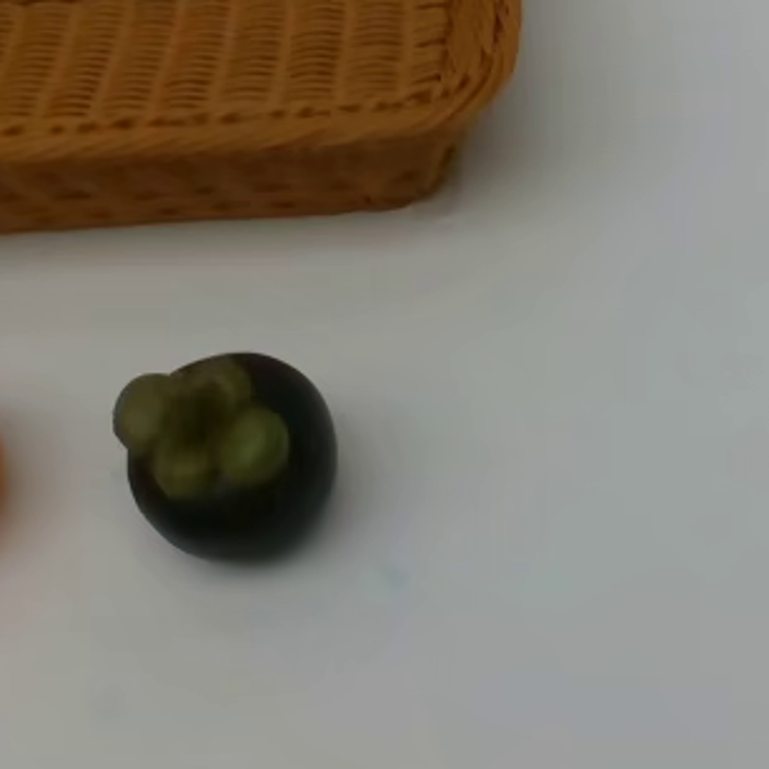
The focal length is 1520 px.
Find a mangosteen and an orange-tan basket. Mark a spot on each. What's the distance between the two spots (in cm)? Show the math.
Mangosteen: pixel (229, 444), depth ≈ 42.3 cm
Orange-tan basket: pixel (229, 26), depth ≈ 65.9 cm
Offset in the image plane ≈ 16.3 cm
Depth offset = 65.9 - 42.3 = 23.6 cm
Total distance = √(offset in the image plane² + depth offset²) = √(16.3² + 23.6²) = 28.7 cm
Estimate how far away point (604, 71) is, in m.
0.596
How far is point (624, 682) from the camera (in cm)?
41.5
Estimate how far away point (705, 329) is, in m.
0.498
